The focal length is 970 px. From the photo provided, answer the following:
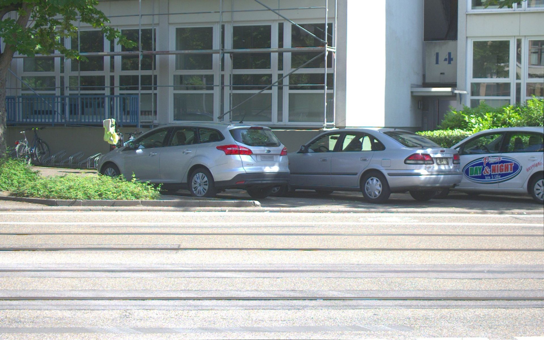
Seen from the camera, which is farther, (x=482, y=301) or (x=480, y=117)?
(x=480, y=117)

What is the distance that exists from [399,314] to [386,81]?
21.3 metres

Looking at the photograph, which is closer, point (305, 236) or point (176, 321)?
point (176, 321)

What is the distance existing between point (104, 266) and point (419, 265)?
3.29 m

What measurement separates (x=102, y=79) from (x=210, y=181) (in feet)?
55.8

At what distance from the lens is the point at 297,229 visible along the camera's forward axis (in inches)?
528

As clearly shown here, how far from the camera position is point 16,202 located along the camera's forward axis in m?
17.1

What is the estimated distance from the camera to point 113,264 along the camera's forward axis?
32.8 ft

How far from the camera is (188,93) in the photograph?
28.3 meters

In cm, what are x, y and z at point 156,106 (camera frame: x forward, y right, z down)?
(2913, -340, -179)

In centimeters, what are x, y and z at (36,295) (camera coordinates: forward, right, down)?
(841, -203, 111)

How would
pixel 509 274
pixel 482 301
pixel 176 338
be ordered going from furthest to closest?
pixel 509 274, pixel 482 301, pixel 176 338

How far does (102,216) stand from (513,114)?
1666cm

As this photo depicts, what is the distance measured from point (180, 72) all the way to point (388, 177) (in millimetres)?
11860

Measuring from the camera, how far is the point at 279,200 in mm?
18837

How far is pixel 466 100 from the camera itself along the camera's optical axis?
3196cm

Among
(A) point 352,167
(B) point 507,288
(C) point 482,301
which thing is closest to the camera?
(C) point 482,301

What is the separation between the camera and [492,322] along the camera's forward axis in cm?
746

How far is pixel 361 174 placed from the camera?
60.8 ft

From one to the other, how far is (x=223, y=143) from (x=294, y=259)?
25.7 ft

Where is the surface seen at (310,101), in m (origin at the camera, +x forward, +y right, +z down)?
(27.05, 1.11, -1.79)

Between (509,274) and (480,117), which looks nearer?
(509,274)

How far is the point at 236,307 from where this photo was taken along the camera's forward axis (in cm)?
792
